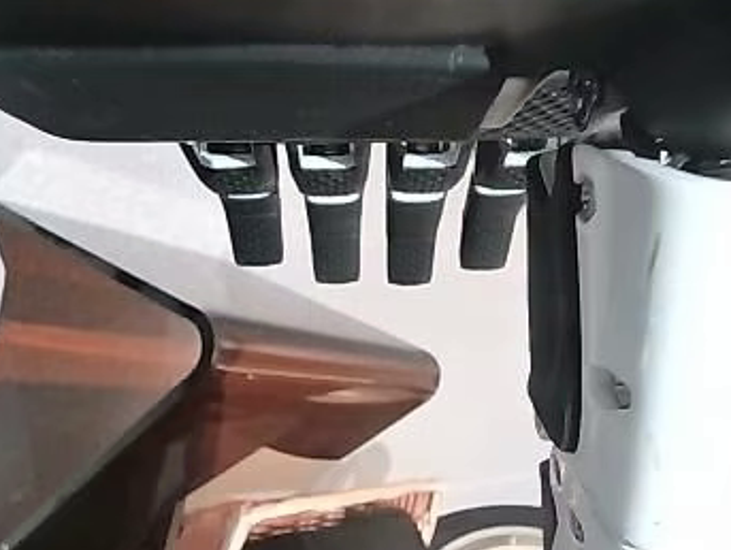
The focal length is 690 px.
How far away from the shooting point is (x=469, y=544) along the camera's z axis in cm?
67.5

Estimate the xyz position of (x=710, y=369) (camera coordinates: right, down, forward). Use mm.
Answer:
(37, 10, 73)

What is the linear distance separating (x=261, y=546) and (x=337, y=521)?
0.244ft

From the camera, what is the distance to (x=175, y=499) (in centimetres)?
46.8

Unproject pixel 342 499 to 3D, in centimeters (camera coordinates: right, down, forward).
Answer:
(-1.7, 16.5, 49.6)

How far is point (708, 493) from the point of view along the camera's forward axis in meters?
0.080

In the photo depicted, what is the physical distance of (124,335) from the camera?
509mm

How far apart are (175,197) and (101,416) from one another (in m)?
0.376

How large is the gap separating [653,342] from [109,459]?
1.580 ft

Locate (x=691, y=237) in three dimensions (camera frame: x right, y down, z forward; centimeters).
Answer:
(3.2, -0.4, 6.8)

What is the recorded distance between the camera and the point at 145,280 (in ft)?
1.635

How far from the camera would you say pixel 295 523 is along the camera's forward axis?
1.538ft

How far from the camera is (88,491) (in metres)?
0.500

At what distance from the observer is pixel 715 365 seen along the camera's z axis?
0.237 feet

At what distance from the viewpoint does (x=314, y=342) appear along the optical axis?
1.683 ft
